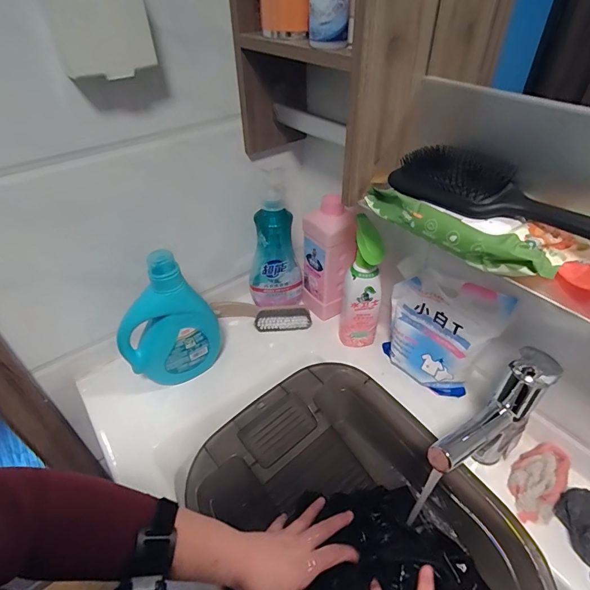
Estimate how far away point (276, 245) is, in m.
0.682
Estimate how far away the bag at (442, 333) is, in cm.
58.3
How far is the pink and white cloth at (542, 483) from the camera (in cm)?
51.0
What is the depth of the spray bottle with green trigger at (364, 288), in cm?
65.9
